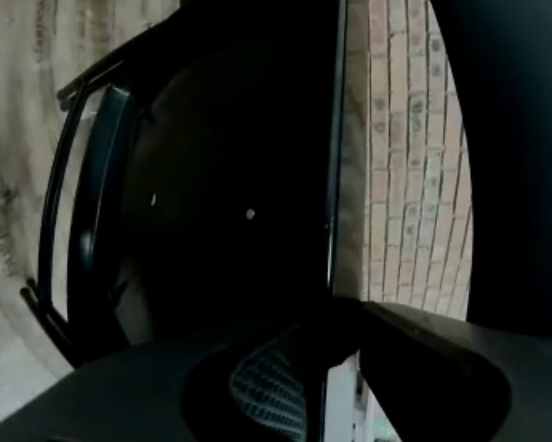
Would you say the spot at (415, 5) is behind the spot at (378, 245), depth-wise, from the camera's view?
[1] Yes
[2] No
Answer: 2
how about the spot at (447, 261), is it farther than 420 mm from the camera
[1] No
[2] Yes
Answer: 2
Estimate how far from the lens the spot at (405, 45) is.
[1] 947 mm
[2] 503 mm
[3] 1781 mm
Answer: 2
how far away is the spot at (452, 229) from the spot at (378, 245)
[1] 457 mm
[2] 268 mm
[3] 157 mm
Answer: 2
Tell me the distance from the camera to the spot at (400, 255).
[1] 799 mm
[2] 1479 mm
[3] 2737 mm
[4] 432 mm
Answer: 1
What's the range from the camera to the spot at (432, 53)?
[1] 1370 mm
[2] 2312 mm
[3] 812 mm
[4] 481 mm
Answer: 4
